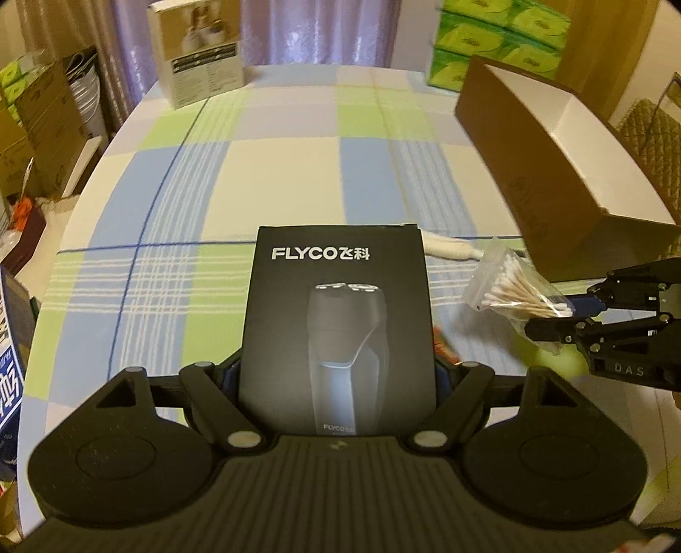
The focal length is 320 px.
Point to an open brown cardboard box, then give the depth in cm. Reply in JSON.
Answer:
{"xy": [549, 170], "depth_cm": 27.0}

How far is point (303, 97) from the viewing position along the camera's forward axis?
46.1 centimetres

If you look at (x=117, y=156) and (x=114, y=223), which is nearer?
(x=114, y=223)

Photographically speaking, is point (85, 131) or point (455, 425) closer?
point (455, 425)

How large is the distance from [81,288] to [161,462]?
0.310 m

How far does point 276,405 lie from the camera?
0.351 ft

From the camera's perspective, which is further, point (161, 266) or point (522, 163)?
point (522, 163)

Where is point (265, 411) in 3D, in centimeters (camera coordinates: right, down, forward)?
(-2.6, 5.0, 10.5)

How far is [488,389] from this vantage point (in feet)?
0.257

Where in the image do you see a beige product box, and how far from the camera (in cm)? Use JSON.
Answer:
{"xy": [196, 64], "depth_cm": 38.5}

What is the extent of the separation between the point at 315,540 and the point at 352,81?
61.9 centimetres

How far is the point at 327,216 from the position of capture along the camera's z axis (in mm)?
324

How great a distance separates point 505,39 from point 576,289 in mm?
478

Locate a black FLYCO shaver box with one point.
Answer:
[338,323]

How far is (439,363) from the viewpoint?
4.65 inches

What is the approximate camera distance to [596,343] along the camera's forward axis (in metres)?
0.145

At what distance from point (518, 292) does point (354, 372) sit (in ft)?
0.530

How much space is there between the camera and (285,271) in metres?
0.132

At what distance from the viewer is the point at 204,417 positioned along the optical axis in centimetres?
6.5

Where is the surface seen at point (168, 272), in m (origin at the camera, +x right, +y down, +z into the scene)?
(-0.162, 0.000, 0.274)
